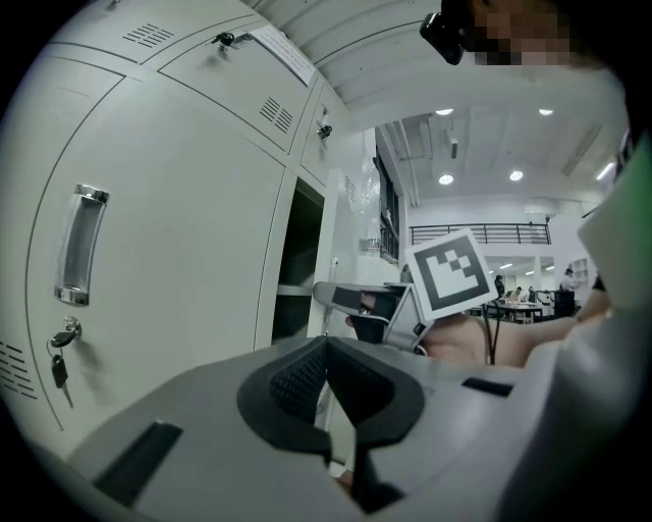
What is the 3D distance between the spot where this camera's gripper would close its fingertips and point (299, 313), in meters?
0.511

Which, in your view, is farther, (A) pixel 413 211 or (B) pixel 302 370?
(A) pixel 413 211

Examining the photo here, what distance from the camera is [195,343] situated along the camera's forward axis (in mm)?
136

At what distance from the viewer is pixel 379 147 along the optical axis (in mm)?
3412

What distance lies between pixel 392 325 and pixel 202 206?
0.235 metres

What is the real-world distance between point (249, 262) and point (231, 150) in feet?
0.528

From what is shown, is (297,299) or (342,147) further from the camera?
(297,299)

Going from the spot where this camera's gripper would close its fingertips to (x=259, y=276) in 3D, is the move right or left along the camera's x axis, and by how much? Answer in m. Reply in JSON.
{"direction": "left", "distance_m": 0.101}

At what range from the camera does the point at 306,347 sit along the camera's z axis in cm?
8.9

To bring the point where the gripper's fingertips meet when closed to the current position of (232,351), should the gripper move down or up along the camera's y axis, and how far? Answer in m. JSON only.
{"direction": "down", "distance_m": 0.069}

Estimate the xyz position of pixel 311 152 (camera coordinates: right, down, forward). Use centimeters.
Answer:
(-2.8, -24.3, 30.4)

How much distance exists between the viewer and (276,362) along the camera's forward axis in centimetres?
6.8

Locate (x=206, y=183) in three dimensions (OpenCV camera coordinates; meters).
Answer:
(-0.142, -0.094, 0.148)

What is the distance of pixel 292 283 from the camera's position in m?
0.643

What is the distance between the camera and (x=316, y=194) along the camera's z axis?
1.081ft

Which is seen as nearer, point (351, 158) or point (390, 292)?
point (390, 292)

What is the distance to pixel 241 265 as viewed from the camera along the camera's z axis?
19.2cm

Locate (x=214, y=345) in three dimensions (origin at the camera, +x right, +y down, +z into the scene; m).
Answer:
(-0.137, 0.105, 0.155)

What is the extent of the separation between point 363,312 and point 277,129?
329 millimetres

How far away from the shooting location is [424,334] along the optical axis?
105 mm

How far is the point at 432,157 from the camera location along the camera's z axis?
3717 mm

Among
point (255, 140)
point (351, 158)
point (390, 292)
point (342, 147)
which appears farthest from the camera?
point (351, 158)

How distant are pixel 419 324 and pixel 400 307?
21 mm

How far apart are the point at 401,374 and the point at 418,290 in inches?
2.97

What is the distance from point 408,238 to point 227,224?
6.092 metres

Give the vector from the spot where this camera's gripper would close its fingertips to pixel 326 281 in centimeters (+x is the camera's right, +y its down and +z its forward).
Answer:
(-0.5, -2.6, 8.9)

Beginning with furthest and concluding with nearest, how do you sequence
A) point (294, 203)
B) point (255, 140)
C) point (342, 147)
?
1. point (342, 147)
2. point (294, 203)
3. point (255, 140)
